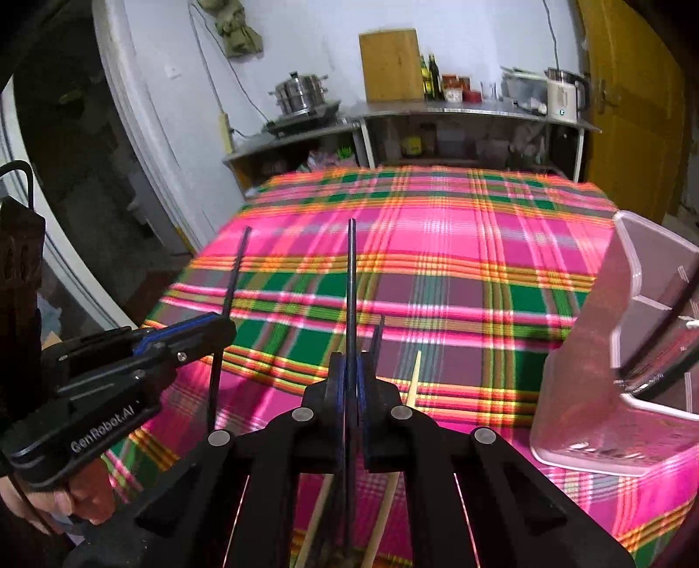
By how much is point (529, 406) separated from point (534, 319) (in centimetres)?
8.3

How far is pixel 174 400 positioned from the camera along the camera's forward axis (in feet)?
0.748

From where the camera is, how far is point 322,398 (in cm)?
8.9

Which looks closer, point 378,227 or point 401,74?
point 378,227

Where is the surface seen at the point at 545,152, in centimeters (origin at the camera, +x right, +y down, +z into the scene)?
(107.9, -76.4, 101.2)

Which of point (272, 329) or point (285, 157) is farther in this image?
point (285, 157)

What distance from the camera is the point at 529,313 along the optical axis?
0.207 m

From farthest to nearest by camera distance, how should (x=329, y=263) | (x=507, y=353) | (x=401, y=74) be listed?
1. (x=401, y=74)
2. (x=329, y=263)
3. (x=507, y=353)

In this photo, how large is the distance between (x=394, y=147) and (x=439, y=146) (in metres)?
0.242

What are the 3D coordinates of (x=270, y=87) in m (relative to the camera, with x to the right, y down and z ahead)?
(-0.458, -1.232, 1.217)

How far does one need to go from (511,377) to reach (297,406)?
17.4cm

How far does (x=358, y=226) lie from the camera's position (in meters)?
0.351

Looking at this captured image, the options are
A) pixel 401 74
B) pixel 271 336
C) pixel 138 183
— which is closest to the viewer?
pixel 271 336

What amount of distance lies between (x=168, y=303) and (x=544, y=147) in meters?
1.678

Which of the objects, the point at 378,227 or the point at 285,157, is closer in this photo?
the point at 378,227

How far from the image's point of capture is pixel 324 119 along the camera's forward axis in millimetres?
1015

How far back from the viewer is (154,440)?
19.5cm

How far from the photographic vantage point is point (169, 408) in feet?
0.727

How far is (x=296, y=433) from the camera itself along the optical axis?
2.74 inches

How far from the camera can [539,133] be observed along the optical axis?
3.100ft

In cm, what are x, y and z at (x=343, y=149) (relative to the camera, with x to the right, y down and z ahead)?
(-1.6, -65.0, 109.4)

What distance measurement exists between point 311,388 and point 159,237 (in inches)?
90.65

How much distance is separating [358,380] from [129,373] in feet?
0.300
